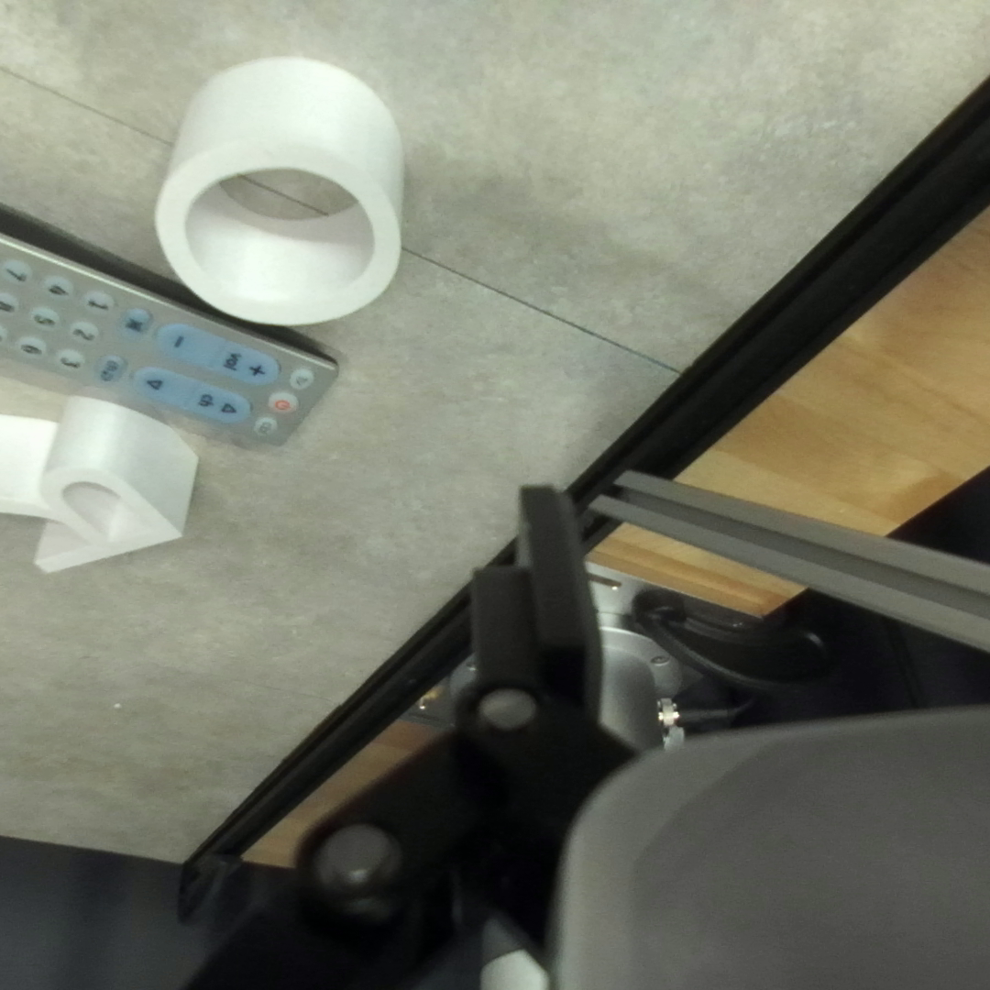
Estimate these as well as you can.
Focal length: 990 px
Find the distance between the white bracket and the camera. (Unit: cm) Digits only.
Answer: 34.5
Let me know whether the white tape roll exceeds 3cm in width. True or false?
Answer: true
Find the distance between the white tape roll and the camera. (Unit: cm) Digits only.
Answer: 25.3
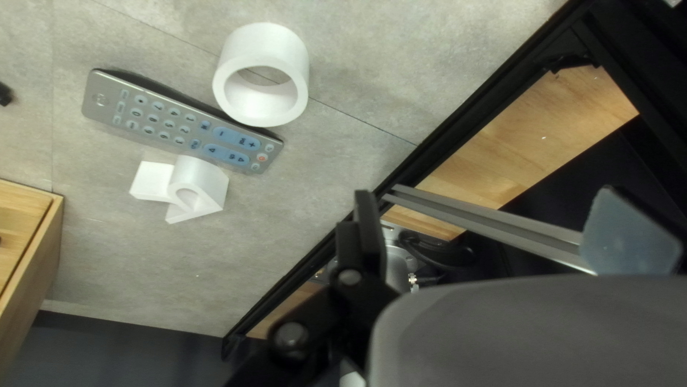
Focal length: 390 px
Find the distance between the remote and the camera. (Unit: cm) Digits only.
Answer: 30.7
Find the distance between the white bracket and the camera. (Unit: cm) Digits only.
Answer: 34.5
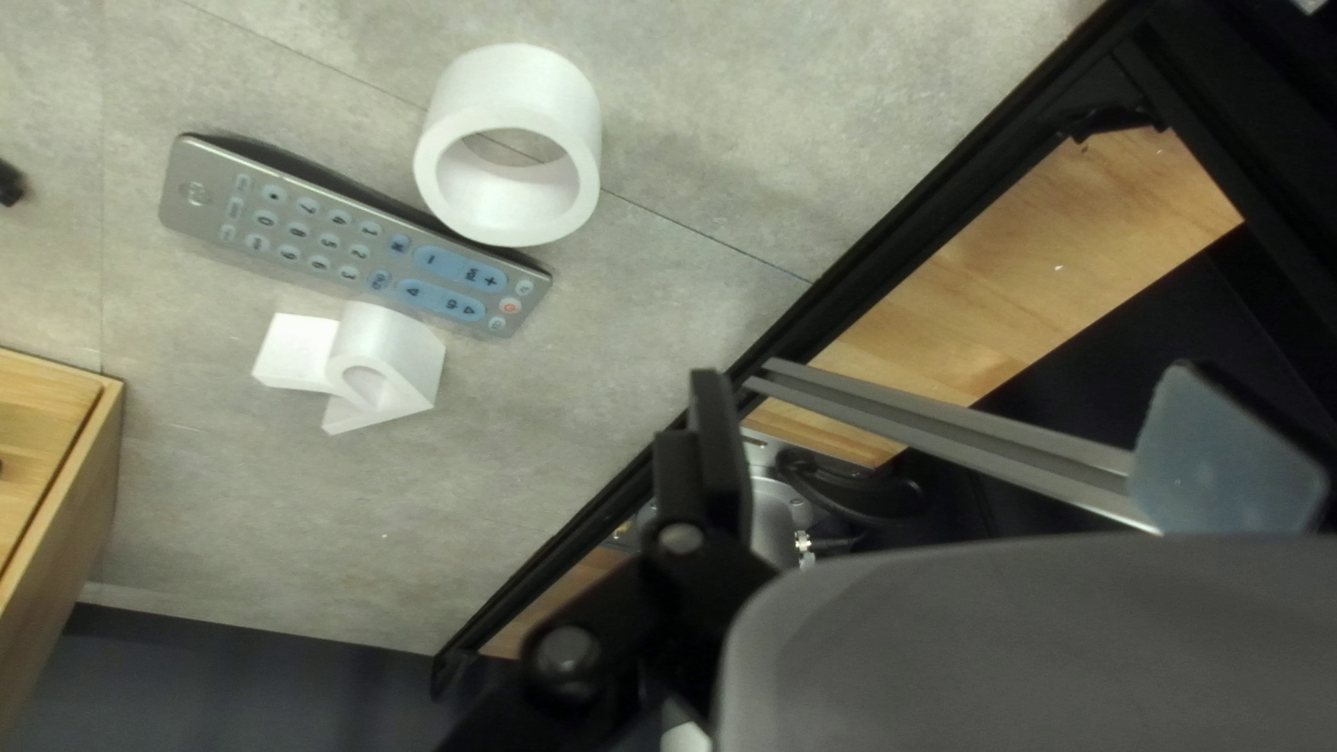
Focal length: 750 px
Find the distance between the remote and the camera. (Unit: cm) Digits only.
Answer: 28.9
Find the distance between the white tape roll and the camera. (Unit: cm) Digits only.
Answer: 25.3
